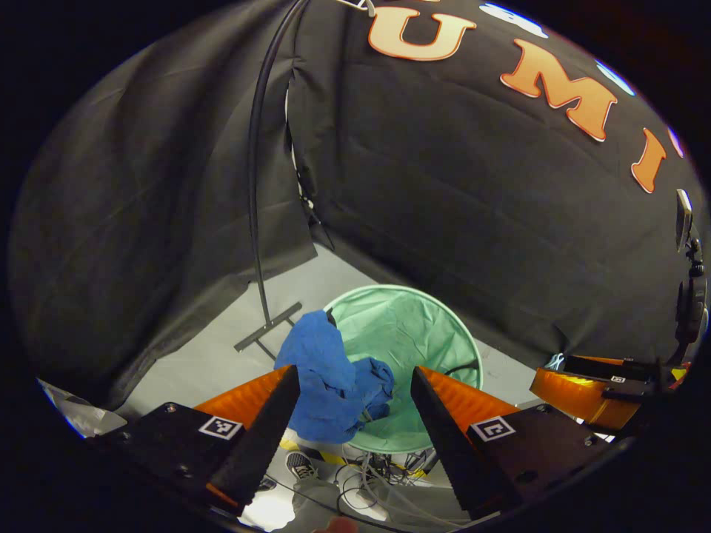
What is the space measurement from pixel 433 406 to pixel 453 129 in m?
0.684

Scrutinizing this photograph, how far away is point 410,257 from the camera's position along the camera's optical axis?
83.7 centimetres

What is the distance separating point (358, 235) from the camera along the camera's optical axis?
0.884 m

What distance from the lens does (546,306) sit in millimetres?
660

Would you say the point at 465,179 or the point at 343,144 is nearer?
the point at 465,179

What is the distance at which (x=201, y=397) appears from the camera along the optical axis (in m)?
0.550

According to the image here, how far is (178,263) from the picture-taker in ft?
2.007

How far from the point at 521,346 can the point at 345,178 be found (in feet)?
3.542

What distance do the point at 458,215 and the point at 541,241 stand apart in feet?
0.943

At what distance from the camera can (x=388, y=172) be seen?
680 millimetres

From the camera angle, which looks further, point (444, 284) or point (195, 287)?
point (444, 284)

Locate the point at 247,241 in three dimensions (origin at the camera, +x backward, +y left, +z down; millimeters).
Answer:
(-770, 380, -100)

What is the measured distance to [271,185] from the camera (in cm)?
71.5

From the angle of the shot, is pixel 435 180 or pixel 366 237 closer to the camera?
pixel 435 180

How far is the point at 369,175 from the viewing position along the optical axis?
0.717 m

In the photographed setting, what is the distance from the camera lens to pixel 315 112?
0.637 m

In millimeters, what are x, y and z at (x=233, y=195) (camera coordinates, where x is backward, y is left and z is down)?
(-654, 390, -260)

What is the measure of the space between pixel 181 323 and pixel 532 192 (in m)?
1.239

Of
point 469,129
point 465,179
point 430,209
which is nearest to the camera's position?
point 469,129

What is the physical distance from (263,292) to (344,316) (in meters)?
0.228

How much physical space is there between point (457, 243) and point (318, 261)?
1.765 ft

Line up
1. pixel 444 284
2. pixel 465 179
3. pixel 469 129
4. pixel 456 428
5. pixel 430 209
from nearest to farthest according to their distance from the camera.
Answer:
1. pixel 456 428
2. pixel 469 129
3. pixel 465 179
4. pixel 430 209
5. pixel 444 284

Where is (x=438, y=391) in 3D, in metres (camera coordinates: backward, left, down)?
(-0.110, -0.047, 0.080)
